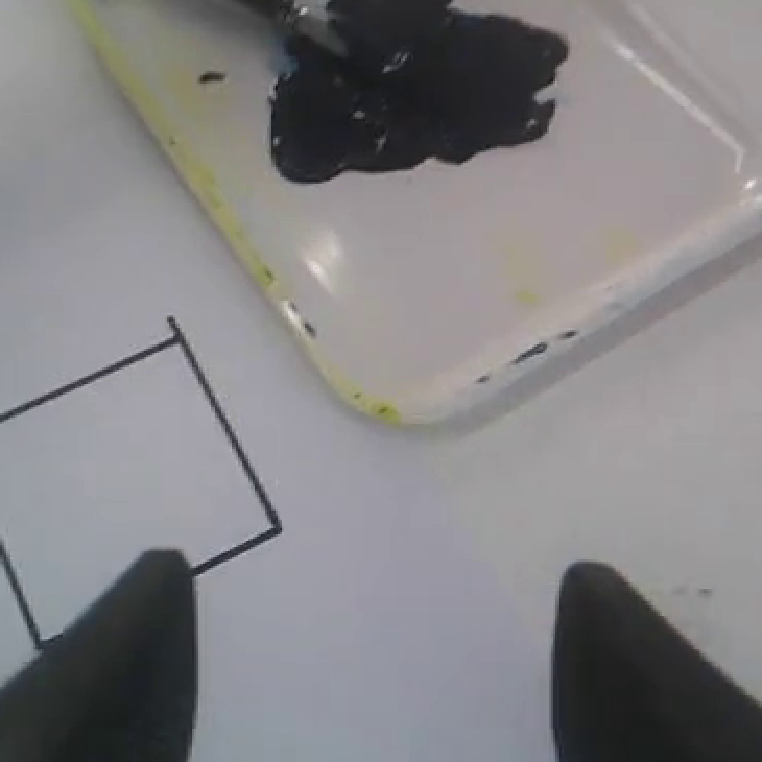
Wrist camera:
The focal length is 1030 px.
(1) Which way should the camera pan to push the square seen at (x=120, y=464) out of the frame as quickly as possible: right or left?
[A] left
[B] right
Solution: [B]
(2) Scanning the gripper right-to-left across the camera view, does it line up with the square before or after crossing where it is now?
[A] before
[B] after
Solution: [B]
